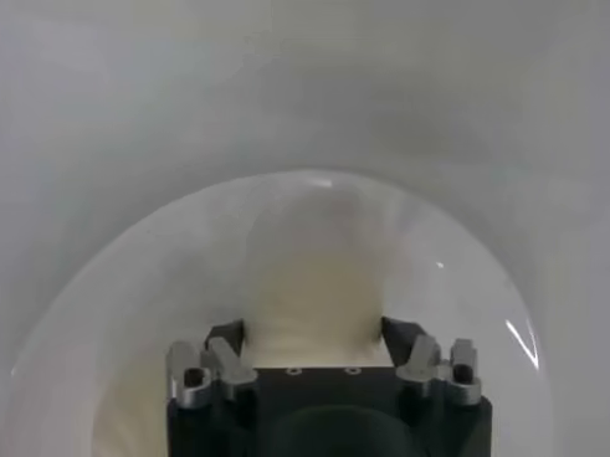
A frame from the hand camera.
(1) Who's closer to the camera, the spot at pixel (568, 370) or the spot at pixel (225, 113)?
Solution: spot at pixel (225, 113)
(2) Say which is nearer to the lens: the spot at pixel (343, 31) or the spot at pixel (164, 257).
Solution: spot at pixel (164, 257)
(3) i need the depth for the pale baozi seen at (311, 291)
Measure in inches. Leave out the unit.
Solution: 9.0
(4) Tell me the distance between the pale baozi seen at (311, 291) and the spot at pixel (225, 113). Measure in inches. Leave out the unit.
Solution: 4.4
(5) Between the spot at pixel (264, 81) and the spot at pixel (574, 171), which is further from where the shot was taken?
Solution: spot at pixel (574, 171)
(6) Could you tell me how far apart the spot at pixel (164, 257) and the spot at pixel (343, 31) really are (inches)? Leave out the unit.
Solution: 6.6
(7) distance from camera to the spot at pixel (331, 429) (inches)? Leave out the unit.
Solution: 5.0
